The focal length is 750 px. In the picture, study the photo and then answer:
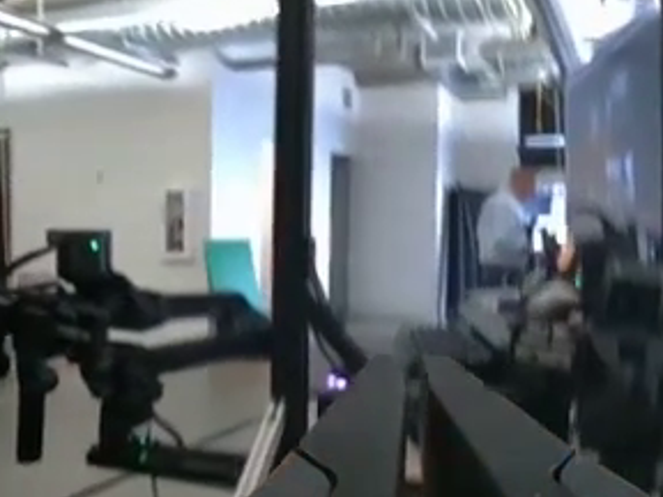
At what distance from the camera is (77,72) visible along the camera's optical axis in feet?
18.533

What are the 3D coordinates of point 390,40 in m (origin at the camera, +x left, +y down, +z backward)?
(-0.437, -1.534, -5.473)

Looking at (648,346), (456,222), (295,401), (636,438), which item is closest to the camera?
(648,346)

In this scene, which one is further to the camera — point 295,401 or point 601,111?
point 601,111

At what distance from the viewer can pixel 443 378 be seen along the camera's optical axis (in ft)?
0.315

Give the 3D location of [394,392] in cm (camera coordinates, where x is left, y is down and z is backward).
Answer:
(-0.8, 1.8, -9.0)

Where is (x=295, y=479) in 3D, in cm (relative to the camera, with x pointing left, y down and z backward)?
(0.3, 2.1, -6.8)

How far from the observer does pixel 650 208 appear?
1.125m

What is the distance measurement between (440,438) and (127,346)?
87.6 centimetres

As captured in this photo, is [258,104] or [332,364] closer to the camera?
[332,364]

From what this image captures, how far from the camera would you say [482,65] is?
5638mm

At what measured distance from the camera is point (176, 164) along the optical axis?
5.611 metres

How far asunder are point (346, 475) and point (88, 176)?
588.3 centimetres

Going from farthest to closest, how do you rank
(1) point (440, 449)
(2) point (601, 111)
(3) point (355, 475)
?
1. (2) point (601, 111)
2. (1) point (440, 449)
3. (3) point (355, 475)

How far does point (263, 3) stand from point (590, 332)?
4.727 meters

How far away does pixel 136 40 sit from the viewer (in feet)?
17.935

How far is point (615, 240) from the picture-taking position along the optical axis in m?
0.673

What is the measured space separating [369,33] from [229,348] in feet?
15.359

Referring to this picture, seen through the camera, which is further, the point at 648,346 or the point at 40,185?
the point at 40,185

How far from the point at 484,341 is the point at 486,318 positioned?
0.150 metres

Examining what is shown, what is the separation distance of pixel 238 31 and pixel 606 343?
507.6cm

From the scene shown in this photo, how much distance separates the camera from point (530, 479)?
0.069 meters

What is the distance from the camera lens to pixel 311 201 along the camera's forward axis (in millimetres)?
845
